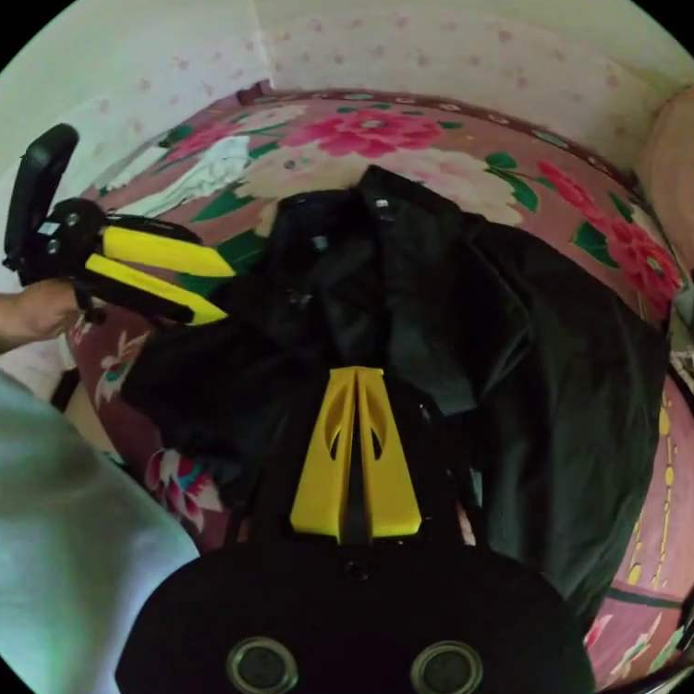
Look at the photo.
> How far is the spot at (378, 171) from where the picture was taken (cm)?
47.7 cm
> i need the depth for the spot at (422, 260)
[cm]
37.2 cm
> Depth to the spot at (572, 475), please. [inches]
9.1 in
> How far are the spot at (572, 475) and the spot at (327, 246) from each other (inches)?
18.9 in
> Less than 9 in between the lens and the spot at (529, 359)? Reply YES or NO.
NO
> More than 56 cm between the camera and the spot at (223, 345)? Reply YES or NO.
NO
